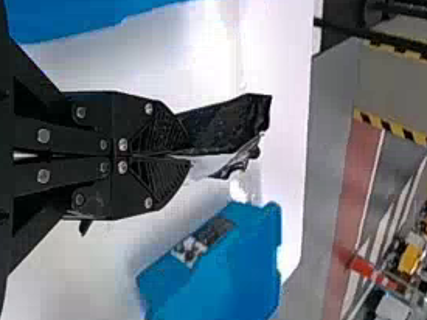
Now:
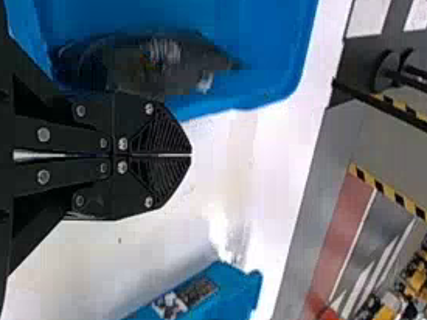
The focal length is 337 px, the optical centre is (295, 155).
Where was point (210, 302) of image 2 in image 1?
[229, 237]
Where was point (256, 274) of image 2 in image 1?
[273, 206]
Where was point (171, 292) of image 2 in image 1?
[189, 237]
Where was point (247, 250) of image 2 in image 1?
[261, 189]
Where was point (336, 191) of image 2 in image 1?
[343, 140]
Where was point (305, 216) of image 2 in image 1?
[317, 170]
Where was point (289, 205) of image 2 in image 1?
[295, 136]
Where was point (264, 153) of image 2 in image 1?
[256, 74]
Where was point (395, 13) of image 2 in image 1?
out of view
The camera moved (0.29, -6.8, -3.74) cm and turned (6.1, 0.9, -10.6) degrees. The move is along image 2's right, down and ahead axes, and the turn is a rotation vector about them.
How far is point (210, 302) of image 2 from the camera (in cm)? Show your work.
Same point in image 1: (229, 237)
Lens distortion: small
With the camera's turn undone = (229, 237) rotated by (-6.1, -0.9, 10.6) degrees = (204, 262)
Disparity in y = 262 - 302 = -40 px
Pixels from centre = 262 - 155 = 107 px
Depth = (focal length * move down - pixels from centre * move ahead) / disparity = (337 * (-6.8) - 107 * (-3.74)) / (-40) = (-2291.6 - (-400.18)) / (-40) = -1891.42 / (-40) = 47.3 cm
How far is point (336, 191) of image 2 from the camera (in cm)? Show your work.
Same point in image 1: (343, 140)
Lens distortion: small
With the camera's turn undone = (343, 140) rotated by (-6.1, -0.9, 10.6) degrees = (336, 184)
Disparity in y = 184 - 191 = -7 px, too small to triangulate
Depth by eye ≈ 298.2 cm
